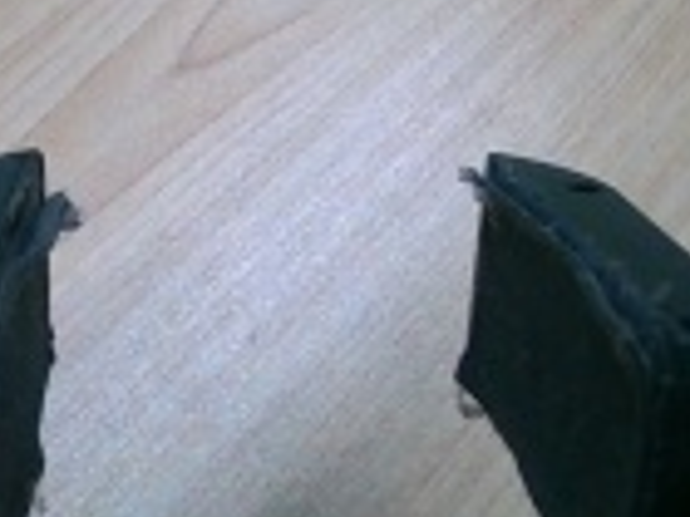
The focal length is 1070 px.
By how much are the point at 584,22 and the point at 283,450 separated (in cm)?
9.0

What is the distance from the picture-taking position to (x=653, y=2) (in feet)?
0.608

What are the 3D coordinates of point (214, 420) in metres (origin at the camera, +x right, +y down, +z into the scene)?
(-0.018, 0.021, 0.142)

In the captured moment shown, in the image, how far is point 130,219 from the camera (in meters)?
0.159

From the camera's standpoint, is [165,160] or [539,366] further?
[165,160]

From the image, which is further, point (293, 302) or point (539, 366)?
point (293, 302)

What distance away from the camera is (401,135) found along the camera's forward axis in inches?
6.65

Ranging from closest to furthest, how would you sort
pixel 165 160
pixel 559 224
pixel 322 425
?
pixel 559 224 < pixel 322 425 < pixel 165 160

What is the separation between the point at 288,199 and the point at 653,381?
0.092m

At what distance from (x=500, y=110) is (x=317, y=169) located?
0.100 ft

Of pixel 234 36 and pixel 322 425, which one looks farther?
pixel 234 36

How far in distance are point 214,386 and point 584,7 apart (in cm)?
9.1

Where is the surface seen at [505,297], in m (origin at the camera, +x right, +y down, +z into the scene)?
(0.014, 0.003, 0.099)

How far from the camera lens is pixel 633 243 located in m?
0.087

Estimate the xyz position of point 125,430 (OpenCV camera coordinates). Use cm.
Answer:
(-2.9, 2.3, 14.1)

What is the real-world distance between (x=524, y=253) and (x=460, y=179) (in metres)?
0.071

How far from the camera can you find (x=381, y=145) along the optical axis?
0.168 m

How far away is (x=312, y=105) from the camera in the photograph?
172mm

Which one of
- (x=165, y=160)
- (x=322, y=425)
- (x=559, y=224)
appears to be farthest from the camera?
(x=165, y=160)

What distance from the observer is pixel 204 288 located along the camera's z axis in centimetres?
15.3

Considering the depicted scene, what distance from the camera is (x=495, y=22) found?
0.598ft

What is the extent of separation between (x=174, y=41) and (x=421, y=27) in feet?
0.136

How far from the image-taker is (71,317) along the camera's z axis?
0.490ft
